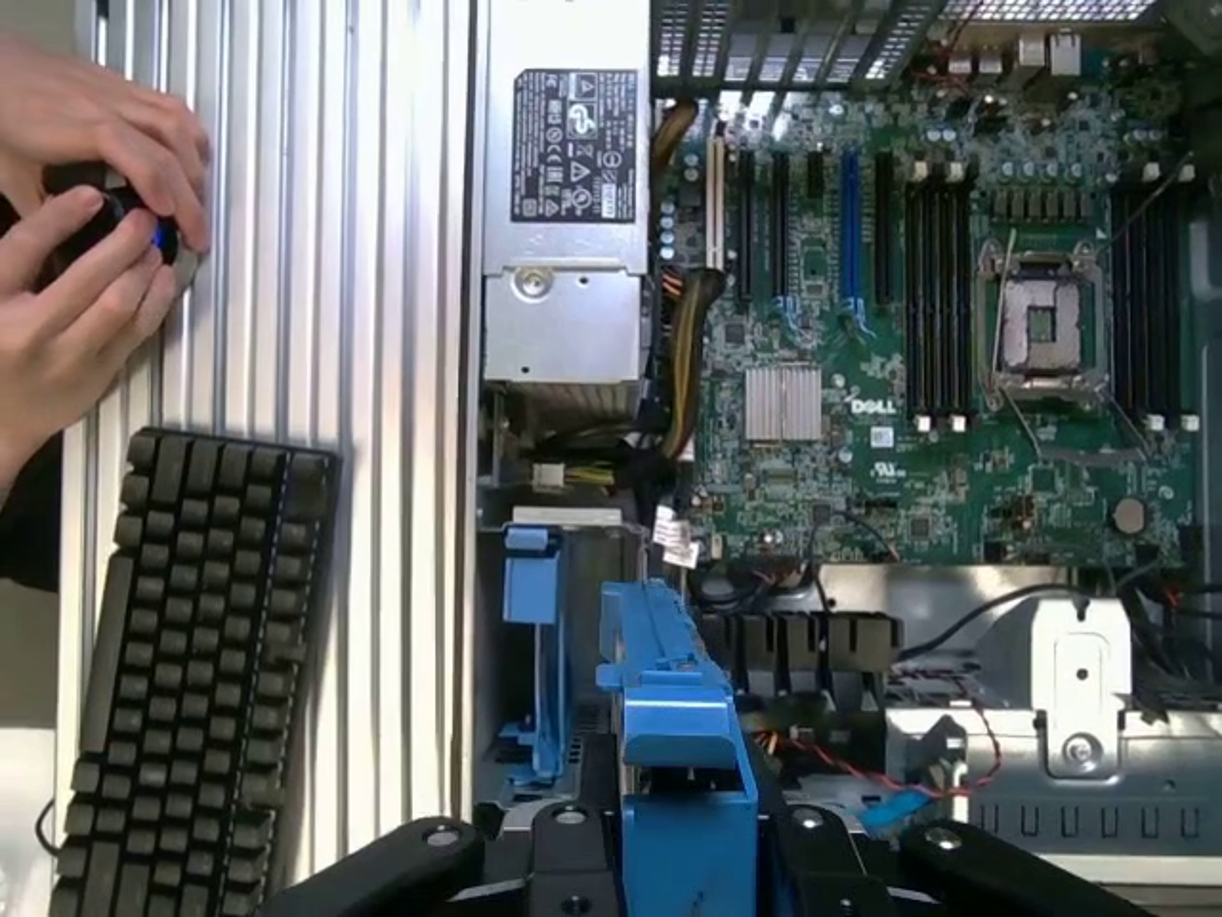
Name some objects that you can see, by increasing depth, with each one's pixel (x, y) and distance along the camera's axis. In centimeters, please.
- blue plastic latch: [531, 572], 30.4 cm
- silver metal bracket: [1066, 660], 35.3 cm
- silver heat sink: [783, 404], 43.1 cm
- black keyboard: [212, 587], 43.2 cm
- green motherboard: [953, 321], 43.7 cm
- open metal computer case: [883, 335], 44.0 cm

